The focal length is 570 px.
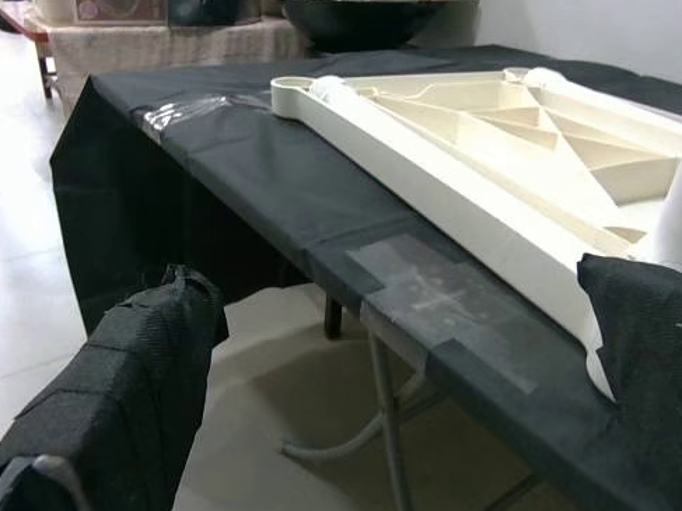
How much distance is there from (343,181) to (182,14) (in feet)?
3.090

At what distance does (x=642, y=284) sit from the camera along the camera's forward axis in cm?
8.5

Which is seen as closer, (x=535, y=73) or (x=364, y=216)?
(x=364, y=216)

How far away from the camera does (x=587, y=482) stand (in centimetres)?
23.3

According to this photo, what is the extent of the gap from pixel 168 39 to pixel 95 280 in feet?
1.949

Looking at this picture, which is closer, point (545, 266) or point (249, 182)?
point (545, 266)

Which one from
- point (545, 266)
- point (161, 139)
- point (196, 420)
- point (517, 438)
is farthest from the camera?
point (161, 139)

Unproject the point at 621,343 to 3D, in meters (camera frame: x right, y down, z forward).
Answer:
(0.044, 0.014, 0.089)

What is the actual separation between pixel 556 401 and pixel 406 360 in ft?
0.275

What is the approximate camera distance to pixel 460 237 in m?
0.395

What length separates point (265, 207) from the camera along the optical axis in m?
0.447

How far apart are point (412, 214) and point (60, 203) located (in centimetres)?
64.1

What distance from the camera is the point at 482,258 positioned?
1.235ft

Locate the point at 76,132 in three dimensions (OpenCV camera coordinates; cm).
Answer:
(-37.3, -17.5, 81.6)

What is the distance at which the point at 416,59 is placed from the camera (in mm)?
945

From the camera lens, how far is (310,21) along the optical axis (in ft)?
3.767

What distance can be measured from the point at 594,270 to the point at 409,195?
0.356 metres

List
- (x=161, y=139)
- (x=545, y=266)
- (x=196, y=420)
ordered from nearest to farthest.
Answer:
(x=196, y=420)
(x=545, y=266)
(x=161, y=139)

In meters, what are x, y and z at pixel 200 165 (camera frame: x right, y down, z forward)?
(-0.127, -0.083, 0.525)

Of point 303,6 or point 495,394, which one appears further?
point 303,6

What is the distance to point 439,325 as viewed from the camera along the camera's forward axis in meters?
0.318

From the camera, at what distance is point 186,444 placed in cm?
9.0

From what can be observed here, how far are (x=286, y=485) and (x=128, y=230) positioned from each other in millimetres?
519
